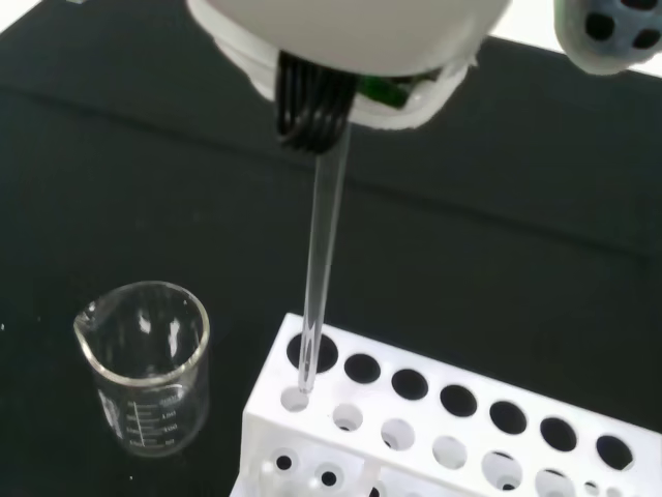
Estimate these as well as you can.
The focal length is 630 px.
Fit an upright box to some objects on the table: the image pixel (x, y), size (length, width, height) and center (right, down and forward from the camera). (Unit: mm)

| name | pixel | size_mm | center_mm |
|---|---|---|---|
| glass beaker | [145, 344] | [70, 66, 97] | [-109, 77, 391] |

